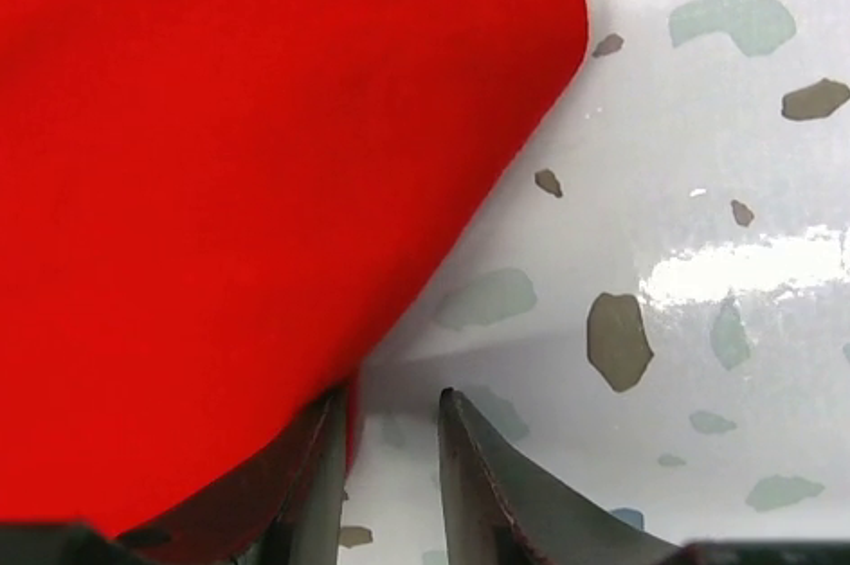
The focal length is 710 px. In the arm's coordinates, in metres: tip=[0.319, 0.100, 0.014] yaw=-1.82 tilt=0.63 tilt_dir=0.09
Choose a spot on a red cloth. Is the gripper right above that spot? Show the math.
Red cloth: pixel (152, 141)
Spot straight below the gripper: (395, 399)
Gap right in the picture ≈ -0.049 m
Gap up in the picture ≈ 0.055 m
Picture right, in the arm's axes = (cos(yaw), sin(yaw)) = (cos(-1.82), sin(-1.82)) = (-0.247, -0.969)
Picture up, in the arm's axes = (-sin(yaw), cos(yaw)) = (0.969, -0.247)
Move = gap right · picture right + gap up · picture up = -0.049 · (-0.247, -0.969) + 0.055 · (0.969, -0.247) = (0.065, 0.034) m
Target = tip + move = (0.319, 0.100) + (0.065, 0.034) = (0.384, 0.134) m
Length of the move = √(0.065² + 0.034²) = 0.073 m
Lined up (within 0.02 m)? 0.073 ≥ 0.02, so no
